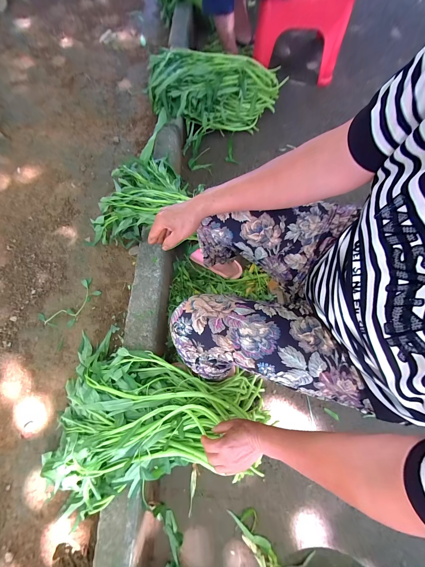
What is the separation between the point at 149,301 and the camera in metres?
0.690

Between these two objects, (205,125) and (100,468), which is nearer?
(100,468)

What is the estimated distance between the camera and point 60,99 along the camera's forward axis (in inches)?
43.15

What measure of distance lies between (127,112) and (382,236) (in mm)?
1210

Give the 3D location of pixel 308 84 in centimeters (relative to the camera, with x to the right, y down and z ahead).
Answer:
(47.7, -98.9, 112.7)

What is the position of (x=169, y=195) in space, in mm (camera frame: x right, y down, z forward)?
(-131, -270, 698)

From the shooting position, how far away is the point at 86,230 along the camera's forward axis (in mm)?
895

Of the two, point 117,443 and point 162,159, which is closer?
point 117,443

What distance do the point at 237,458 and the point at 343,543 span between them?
0.511 m

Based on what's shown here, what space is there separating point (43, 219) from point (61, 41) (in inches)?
41.31

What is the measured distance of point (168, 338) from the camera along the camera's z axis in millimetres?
775

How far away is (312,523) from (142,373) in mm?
611

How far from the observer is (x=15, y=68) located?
3.832ft

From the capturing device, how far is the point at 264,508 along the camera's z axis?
628mm

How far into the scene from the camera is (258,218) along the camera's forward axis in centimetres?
40.3

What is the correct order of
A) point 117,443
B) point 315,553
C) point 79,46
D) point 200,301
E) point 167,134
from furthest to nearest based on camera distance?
point 79,46
point 167,134
point 315,553
point 117,443
point 200,301

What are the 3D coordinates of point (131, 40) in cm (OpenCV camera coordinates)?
(-42.6, -128.2, 120.0)

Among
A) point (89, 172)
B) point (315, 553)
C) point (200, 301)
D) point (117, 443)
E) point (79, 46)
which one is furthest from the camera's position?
point (79, 46)

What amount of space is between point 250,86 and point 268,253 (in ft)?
2.929

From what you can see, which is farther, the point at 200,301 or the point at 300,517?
the point at 300,517

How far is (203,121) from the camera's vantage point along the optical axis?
0.979 meters

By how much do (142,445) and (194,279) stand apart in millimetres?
497

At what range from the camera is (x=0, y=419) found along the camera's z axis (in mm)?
707
